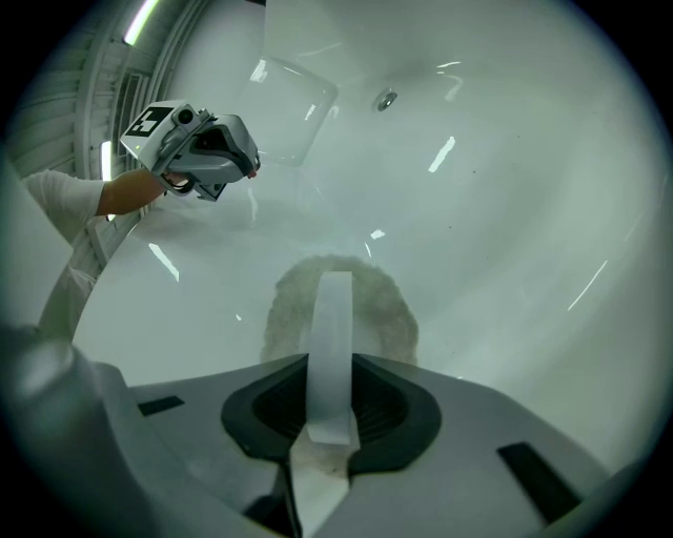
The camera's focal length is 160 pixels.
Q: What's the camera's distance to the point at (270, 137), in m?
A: 0.650 m.
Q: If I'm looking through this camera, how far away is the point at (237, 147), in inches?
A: Somewhere near 4.5 in.
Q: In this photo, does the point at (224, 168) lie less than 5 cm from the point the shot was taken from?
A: no
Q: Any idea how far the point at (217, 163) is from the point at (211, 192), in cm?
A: I get 11.6 cm.
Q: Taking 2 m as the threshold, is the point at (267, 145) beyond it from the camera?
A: no
